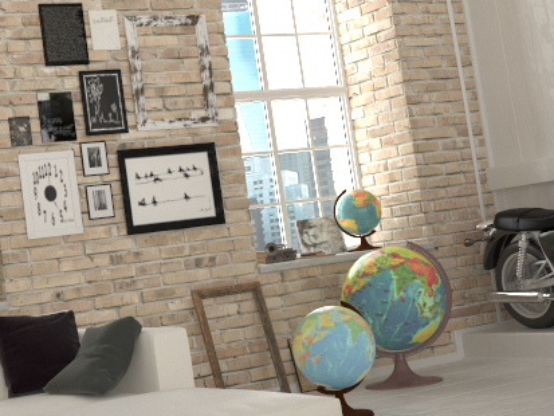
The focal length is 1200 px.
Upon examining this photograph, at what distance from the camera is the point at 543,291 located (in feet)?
26.7

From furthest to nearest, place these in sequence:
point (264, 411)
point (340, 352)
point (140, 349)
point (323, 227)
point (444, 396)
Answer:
point (323, 227)
point (444, 396)
point (340, 352)
point (140, 349)
point (264, 411)

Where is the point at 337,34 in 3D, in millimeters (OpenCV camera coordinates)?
(458, -1342, 9283)

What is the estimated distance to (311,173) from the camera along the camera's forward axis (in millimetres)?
9071

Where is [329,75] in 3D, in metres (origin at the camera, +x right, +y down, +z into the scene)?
(0.39, -1.02, 9.26)

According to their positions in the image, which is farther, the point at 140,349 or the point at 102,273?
the point at 102,273

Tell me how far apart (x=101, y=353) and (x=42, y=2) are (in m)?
2.93

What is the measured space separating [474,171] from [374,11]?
138cm

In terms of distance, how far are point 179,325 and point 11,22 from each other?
216 centimetres

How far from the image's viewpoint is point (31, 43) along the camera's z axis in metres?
7.17

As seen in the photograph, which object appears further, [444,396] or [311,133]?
[311,133]

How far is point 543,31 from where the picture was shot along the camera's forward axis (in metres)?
8.55

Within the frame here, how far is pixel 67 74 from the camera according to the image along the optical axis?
23.9 feet

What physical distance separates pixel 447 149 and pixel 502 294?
1.17 meters

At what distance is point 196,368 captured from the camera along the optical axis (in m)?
7.58

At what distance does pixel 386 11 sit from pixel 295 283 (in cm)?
218

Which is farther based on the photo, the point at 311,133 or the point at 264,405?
the point at 311,133

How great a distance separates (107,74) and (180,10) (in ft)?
2.39

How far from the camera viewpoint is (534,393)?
22.0 ft

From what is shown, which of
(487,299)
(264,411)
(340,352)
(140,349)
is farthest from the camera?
(487,299)

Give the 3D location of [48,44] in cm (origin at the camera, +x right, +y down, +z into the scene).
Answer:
(-140, -100, 722)

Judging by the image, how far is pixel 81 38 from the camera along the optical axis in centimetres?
734

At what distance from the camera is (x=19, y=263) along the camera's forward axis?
23.0 feet
